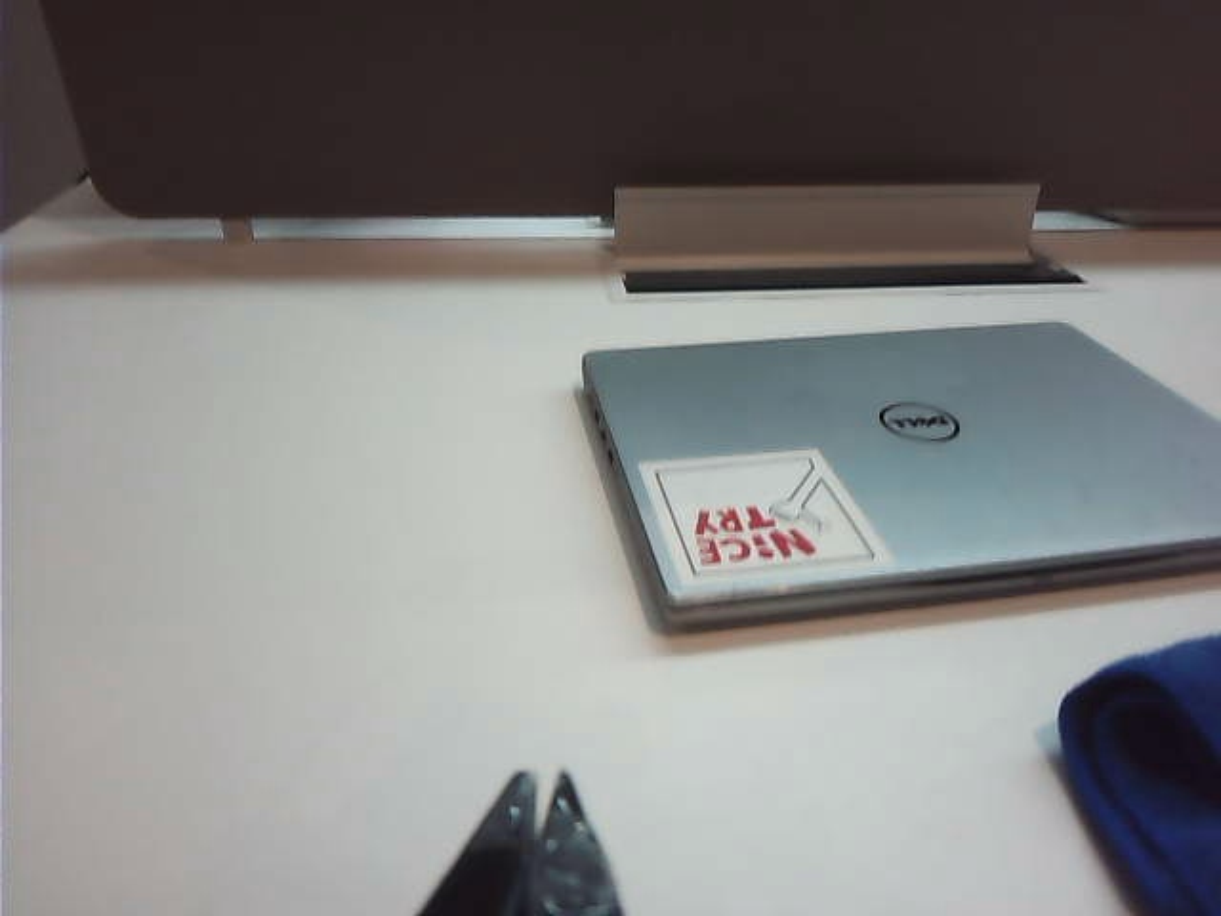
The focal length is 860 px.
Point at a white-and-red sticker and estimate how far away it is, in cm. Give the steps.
Location: (769, 510)
Edge pixels: (661, 520), (855, 505)
Span in the image = sqrt((855 - 661)^2 + (520 - 505)^2) = 195 px
Real span: about 8.8 cm
Distance = focal length * real span / span in the image = 860 * 8.8 / 195 = 38.8 cm
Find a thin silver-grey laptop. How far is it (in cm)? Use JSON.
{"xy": [815, 476], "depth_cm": 40.4}
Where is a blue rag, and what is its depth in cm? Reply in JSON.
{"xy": [1141, 724], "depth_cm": 28.7}
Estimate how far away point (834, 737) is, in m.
0.301
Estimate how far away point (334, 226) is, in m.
0.775
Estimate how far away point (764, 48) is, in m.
0.688
